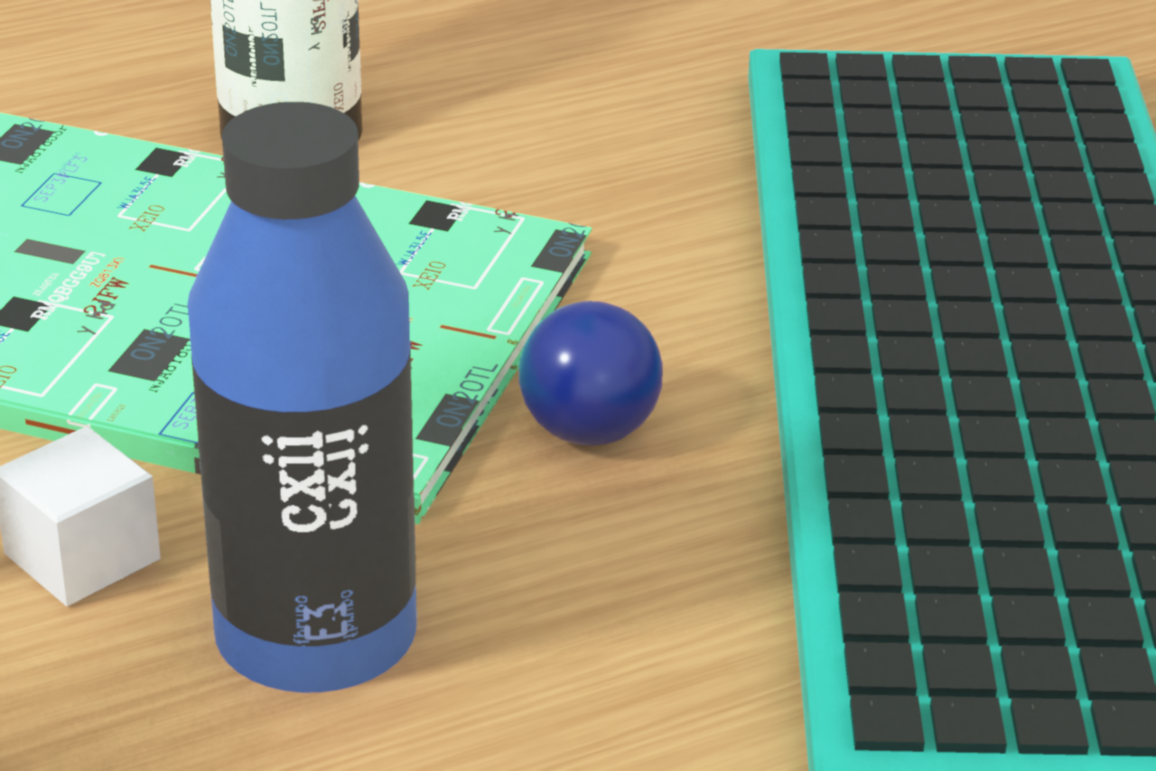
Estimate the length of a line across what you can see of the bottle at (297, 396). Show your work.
True size ≈ 5.0 cm
Endpoints: (195, 401), (411, 392)
Size in pixels = sqrt((411 - 195)^2 + (401 - 392)^2) = 216 px
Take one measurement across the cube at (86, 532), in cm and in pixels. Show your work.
True size ≈ 3.9 cm
Endpoints: (43, 446), (112, 582)
Size in pixels = sqrt((112 - 43)^2 + (582 - 446)^2) = 153 px
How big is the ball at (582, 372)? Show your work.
True size ≈ 3.9 cm
Endpoints: (518, 372), (662, 372)
Size in pixels = 662 - 518 = 144 px
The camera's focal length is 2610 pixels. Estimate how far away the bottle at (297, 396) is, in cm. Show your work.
Distance = focal length * true size / size in pixels = 2610 * 5.0 / 216 = 60.4 cm
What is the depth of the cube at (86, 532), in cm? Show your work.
Distance = focal length * true size / size in pixels = 2610 * 3.9 / 153 = 66.5 cm
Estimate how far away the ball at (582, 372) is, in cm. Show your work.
Distance = focal length * true size / size in pixels = 2610 * 3.9 / 144 = 70.7 cm
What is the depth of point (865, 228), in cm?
79.1
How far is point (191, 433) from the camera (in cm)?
71.0
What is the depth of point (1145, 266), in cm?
77.6
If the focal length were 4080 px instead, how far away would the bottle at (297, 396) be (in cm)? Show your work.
Distance = focal length * true size / size in pixels = 4080 * 5.0 / 216 = 94.4 cm
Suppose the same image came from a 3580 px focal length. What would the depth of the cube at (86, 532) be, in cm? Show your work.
Distance = focal length * true size / size in pixels = 3580 * 3.9 / 153 = 91.3 cm
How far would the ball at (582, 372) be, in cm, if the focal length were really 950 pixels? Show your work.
Distance = focal length * true size / size in pixels = 950 * 3.9 / 144 = 25.7 cm
